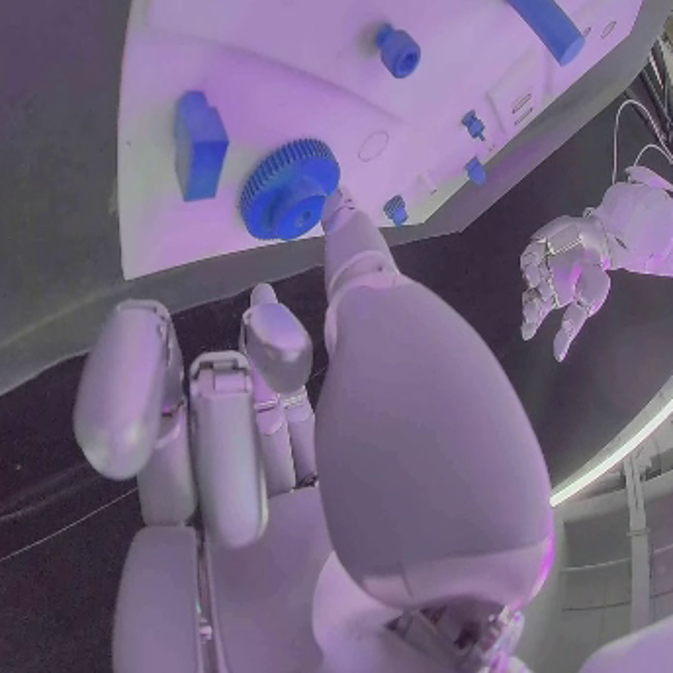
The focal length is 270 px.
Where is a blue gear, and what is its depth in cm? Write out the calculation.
Location: (286, 192)
Opposite edges: (249, 232), (331, 150)
Span in pixels = √((331 - 249)² + (232 - 150)²) = 116 px
True span ≈ 5.9 cm
Distance from the camera = focal length × true span / span in pixels = 270 × 5.9 / 116 = 13.7 cm
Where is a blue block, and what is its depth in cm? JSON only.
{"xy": [202, 141], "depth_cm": 6.5}
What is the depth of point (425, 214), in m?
0.379
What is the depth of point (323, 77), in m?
0.088
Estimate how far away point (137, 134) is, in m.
0.069
